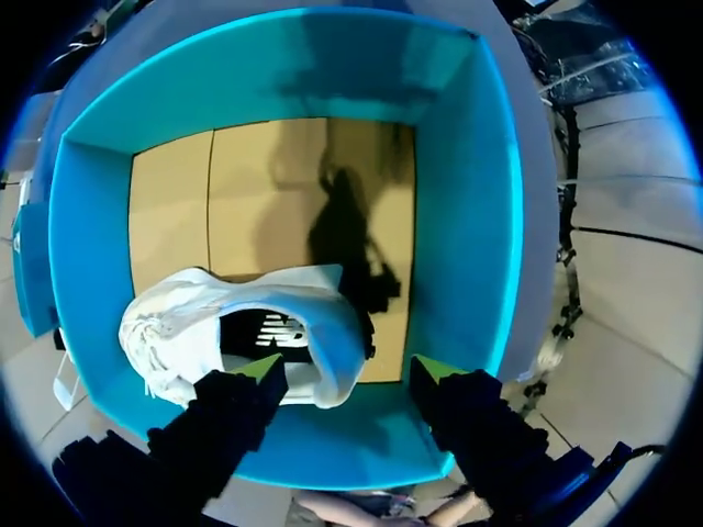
Order the box wall near [460, 220] and the spot at [482, 323] by distance to the camera: which is closest? spot at [482, 323]
Is the camera closer to the spot at [242, 206] than to the spot at [469, 116]? Yes or no? No
what depth is the spot at [323, 264] at
Give it in millimeters. No need to be exact. 219
what is distance of the spot at [304, 134] to the camera
Give it in millimeters. No need to be exact. 198
What distance separates the spot at [246, 226] from the camera? Give it in millimeters. No need to be exact. 210
How far away from the viewer does the spot at [304, 119] sit? Give it in millimeters. No need to be exact. 194
what is distance between the box wall near [460, 220] and the spot at [304, 119]
Give it in millimeters. No need to be exact. 177
